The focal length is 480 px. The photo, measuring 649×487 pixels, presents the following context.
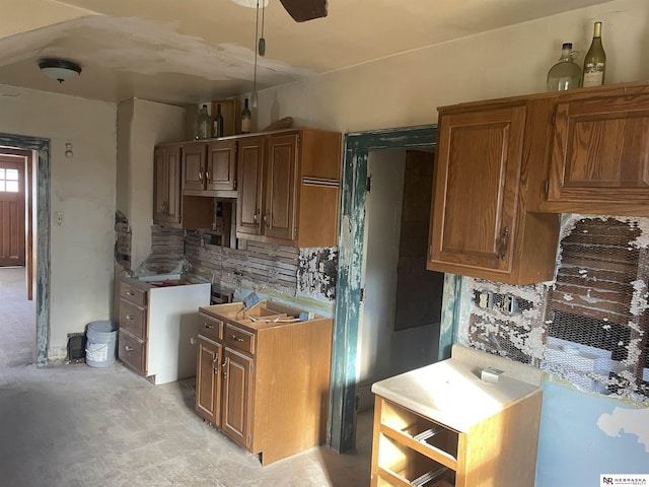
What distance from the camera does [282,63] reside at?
289 centimetres

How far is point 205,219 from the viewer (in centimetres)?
406

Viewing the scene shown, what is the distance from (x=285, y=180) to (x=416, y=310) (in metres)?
1.72

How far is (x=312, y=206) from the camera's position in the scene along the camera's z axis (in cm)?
288

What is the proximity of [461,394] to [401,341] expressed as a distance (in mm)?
1857

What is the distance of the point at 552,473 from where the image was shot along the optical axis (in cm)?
210

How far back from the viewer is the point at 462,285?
2.42m

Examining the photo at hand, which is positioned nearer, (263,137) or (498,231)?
(498,231)

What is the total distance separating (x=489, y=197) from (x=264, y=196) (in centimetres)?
155

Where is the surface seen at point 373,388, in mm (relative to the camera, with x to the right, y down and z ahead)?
(211, 620, 2070)

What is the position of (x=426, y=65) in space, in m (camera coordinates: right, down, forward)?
(0.53, -0.93, 2.52)

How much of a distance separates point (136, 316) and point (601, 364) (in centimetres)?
335

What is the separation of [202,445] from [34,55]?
2.58 meters

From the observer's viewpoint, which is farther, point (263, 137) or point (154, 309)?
point (154, 309)

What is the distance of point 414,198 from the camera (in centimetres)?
377

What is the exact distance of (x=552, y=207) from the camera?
1.75 metres

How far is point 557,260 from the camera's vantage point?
6.72 ft

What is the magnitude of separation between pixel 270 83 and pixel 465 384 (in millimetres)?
2369

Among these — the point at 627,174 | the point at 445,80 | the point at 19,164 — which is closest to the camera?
the point at 627,174

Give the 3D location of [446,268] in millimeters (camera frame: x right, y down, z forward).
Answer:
(534, 109, 2107)

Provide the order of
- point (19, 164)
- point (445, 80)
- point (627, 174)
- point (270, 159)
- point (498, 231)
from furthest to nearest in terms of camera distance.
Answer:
point (19, 164), point (270, 159), point (445, 80), point (498, 231), point (627, 174)

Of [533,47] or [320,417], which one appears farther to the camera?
[320,417]

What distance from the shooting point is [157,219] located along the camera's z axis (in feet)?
14.1
